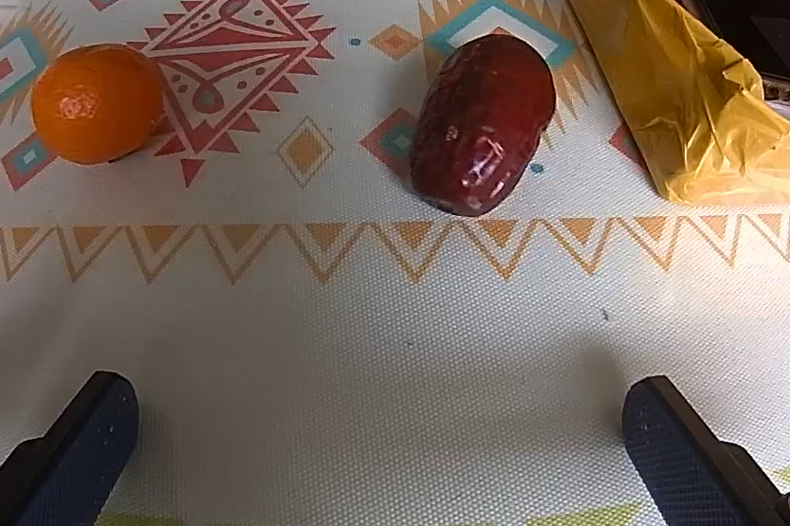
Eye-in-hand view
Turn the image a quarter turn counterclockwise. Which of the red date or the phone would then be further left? The phone
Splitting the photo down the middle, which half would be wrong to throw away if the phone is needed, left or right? Right
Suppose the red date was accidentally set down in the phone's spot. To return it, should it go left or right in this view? Left
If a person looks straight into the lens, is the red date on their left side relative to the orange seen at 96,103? Yes
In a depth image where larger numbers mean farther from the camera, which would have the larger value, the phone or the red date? The phone
